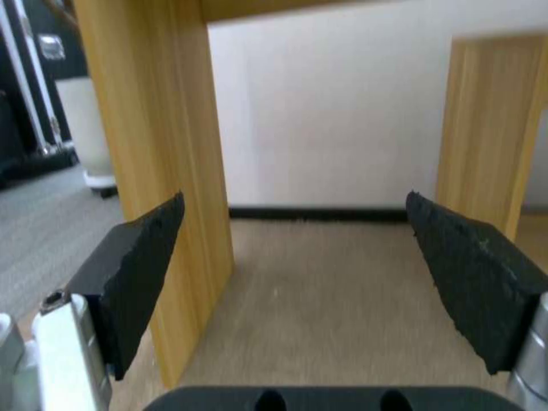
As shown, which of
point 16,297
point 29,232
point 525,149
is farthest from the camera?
point 29,232

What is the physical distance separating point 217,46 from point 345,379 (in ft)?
2.935

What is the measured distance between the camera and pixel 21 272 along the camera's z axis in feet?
3.275

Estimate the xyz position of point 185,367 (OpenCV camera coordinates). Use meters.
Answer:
(-0.201, 0.278, 0.621)

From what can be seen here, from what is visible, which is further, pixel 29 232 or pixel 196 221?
pixel 29 232

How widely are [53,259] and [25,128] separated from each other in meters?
1.286

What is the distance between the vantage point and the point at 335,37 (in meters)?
0.903

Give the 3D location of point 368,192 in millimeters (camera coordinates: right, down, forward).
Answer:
(351, -33, 1026)

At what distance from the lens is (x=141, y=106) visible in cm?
46.9

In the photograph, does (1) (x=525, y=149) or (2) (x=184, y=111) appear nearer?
(1) (x=525, y=149)

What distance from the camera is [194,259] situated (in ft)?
2.165

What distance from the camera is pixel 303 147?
103.3cm

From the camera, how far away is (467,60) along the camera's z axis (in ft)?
2.077

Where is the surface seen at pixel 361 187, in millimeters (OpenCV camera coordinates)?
(324, -46, 1026)

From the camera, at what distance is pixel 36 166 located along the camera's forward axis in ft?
6.403

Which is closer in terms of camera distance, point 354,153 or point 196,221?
point 196,221

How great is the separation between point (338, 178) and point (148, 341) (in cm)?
73.5

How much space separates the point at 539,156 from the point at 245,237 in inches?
39.00

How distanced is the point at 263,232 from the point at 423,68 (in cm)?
68.9

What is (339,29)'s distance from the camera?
35.19 inches

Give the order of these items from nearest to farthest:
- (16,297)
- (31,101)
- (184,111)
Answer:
(184,111), (16,297), (31,101)

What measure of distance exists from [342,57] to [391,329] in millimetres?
649

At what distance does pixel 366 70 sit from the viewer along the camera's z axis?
35.95 inches
